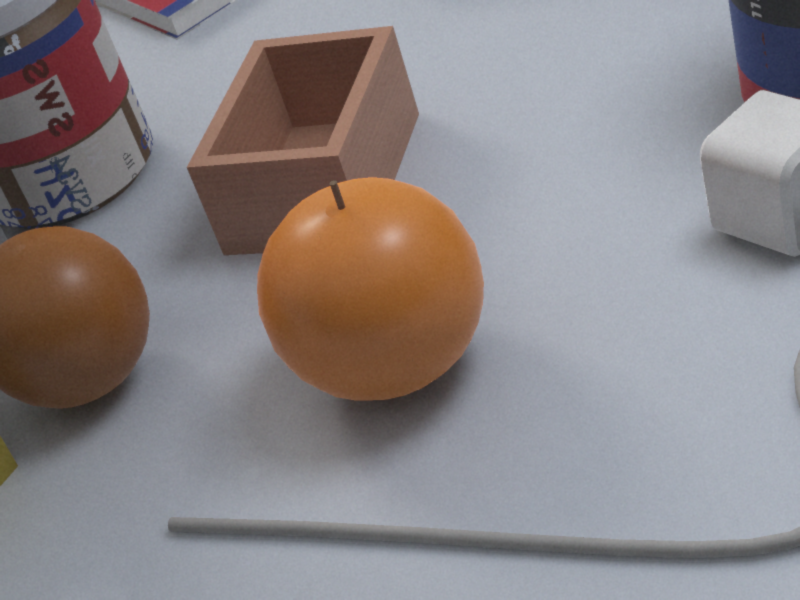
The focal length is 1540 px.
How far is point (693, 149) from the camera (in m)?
0.601
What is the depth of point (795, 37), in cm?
55.3
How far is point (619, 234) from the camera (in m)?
0.573
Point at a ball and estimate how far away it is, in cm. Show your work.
Pixel: (67, 317)
Edge pixels: (75, 228), (75, 406)
Size in the image = 406 − 228 = 178 px
Actual size ≈ 6.4 cm
Depth = focal length × actual size / size in the image = 1540 × 6.4 / 178 = 55.4 cm
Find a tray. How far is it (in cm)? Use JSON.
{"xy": [299, 114], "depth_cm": 67.8}
